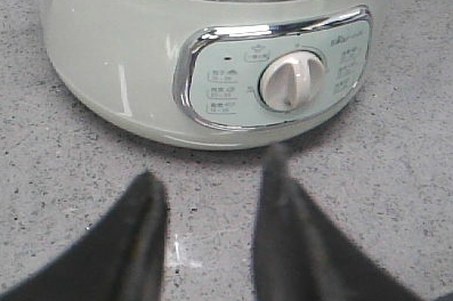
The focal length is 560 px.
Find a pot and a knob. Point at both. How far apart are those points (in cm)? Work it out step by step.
Pot: pixel (188, 60), depth: about 30.0 cm
Knob: pixel (292, 78), depth: about 30.6 cm
Offset in the image plane: about 5.7 cm
Depth offset = 30.6 - 30.0 = 0.6 cm
Total distance = sqrt(offset in the image plane^2 + depth offset^2) = sqrt(5.7^2 + 0.6^2) = 5.7 cm
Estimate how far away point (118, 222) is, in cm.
9.7
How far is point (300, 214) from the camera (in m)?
0.10
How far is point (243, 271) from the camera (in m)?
0.32
